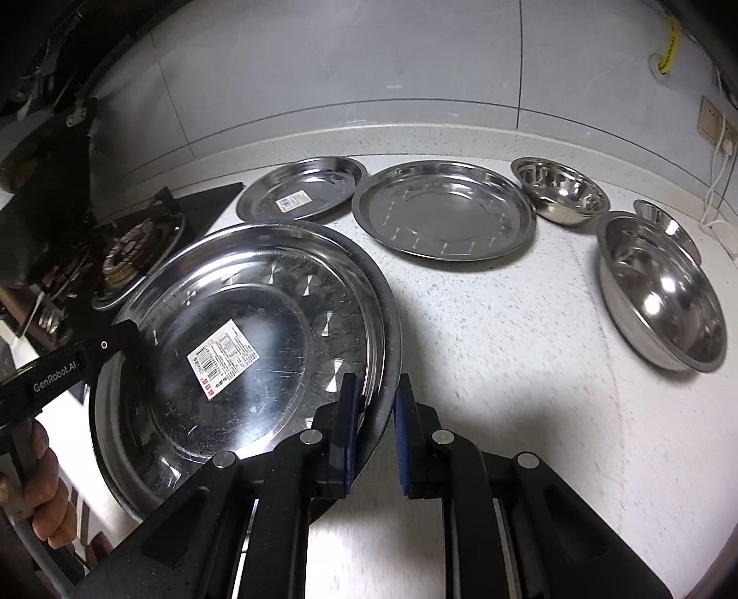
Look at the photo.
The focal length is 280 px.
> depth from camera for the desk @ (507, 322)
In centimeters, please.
Along the camera's viewing axis, the desk @ (507, 322) is 19.6 centimeters out.
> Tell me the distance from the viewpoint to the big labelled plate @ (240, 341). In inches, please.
Relative to the camera, the big labelled plate @ (240, 341) sits at a depth of 6.2 inches.
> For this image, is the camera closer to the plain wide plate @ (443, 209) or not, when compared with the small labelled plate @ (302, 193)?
yep
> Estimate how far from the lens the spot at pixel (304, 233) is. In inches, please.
The estimated depth of the spot at pixel (304, 233) from the camera is 7.1 inches.
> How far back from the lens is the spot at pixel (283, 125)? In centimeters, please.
The spot at pixel (283, 125) lies at roughly 37.9 centimeters from the camera.
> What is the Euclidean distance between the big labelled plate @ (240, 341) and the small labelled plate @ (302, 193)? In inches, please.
Measured point to point, the big labelled plate @ (240, 341) and the small labelled plate @ (302, 193) are 10.0 inches apart.
